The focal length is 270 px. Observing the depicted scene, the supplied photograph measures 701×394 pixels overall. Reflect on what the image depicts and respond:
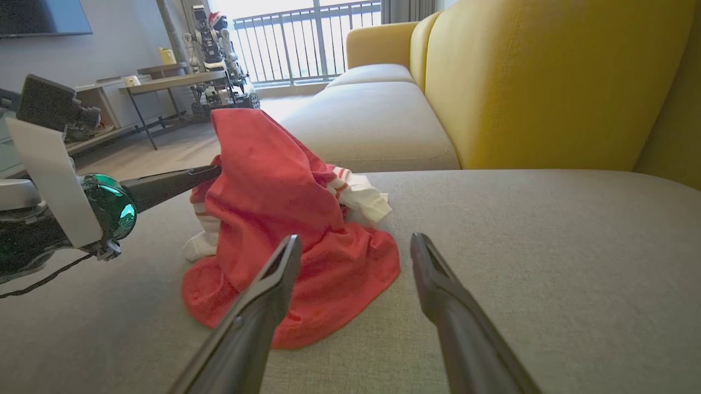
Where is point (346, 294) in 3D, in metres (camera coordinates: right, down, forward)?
(-0.004, 0.081, 0.226)

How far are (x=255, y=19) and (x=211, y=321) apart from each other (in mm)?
3904

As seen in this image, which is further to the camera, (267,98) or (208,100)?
(267,98)

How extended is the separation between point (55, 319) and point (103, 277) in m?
0.052

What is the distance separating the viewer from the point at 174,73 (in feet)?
8.296

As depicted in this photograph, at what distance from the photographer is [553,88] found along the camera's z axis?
1.366 ft

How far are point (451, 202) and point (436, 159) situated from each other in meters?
0.285

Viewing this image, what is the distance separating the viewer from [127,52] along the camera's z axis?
244.0cm

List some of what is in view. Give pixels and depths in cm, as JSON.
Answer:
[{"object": "yellow back cushion", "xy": [547, 82], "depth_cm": 41.6}]

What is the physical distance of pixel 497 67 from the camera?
0.450m

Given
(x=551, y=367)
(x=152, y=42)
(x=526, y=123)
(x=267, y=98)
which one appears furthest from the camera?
(x=267, y=98)

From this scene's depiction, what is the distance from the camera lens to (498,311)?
20.8cm

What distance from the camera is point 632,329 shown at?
185mm

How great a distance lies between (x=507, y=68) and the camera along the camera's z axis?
0.435 m

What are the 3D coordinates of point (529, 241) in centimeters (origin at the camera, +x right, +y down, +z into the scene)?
(17.8, 4.5, 27.0)

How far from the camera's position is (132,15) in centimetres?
245.6

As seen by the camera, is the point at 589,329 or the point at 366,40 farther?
the point at 366,40

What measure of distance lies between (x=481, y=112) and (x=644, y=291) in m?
0.376
